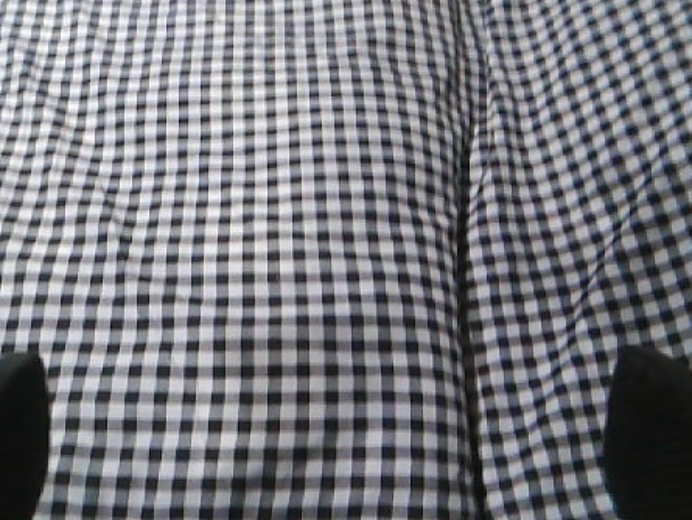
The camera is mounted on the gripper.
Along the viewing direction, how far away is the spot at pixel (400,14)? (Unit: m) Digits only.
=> 0.814
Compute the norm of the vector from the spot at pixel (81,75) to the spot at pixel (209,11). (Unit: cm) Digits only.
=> 15.2
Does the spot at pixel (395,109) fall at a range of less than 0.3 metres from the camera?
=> No.
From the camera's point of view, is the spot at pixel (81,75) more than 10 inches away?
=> Yes.
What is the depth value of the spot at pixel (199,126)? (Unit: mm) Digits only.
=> 726
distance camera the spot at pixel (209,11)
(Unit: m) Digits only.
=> 0.816
